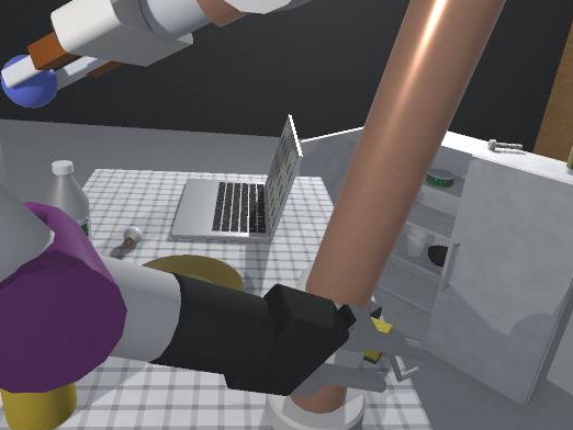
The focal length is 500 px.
Judging from the image, how far is the laptop at [240, 201] from the spot at pixel [81, 223]? [cm] Number only.

44.3

Judging from the image, how far is the spot at pixel [154, 353] from the spot at pixel [284, 158]? [cm] Number only.

83.6

Judging from the image, how far is the spot at pixel [462, 153] from the spot at pixel [93, 380]? [cm] Number only.

120.2

